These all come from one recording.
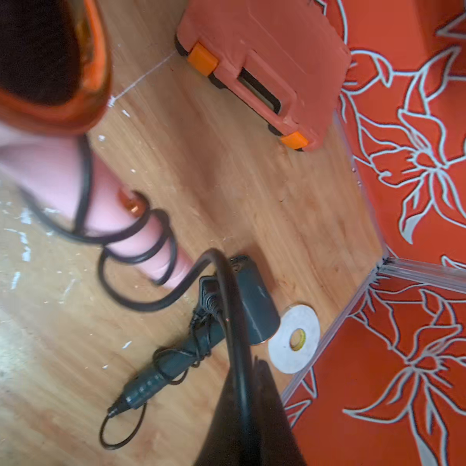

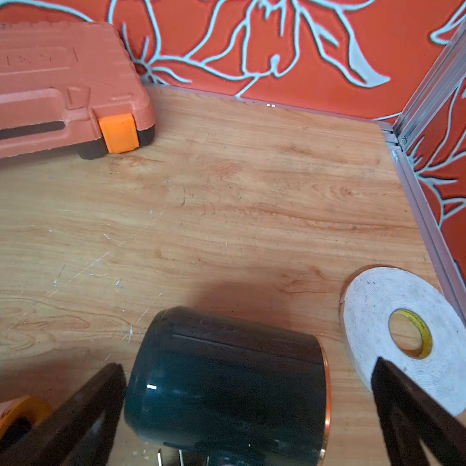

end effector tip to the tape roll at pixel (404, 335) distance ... 21.8 centimetres
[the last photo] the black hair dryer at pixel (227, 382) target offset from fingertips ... 1.3 centimetres to the left / 4.7 centimetres down / 3.0 centimetres forward
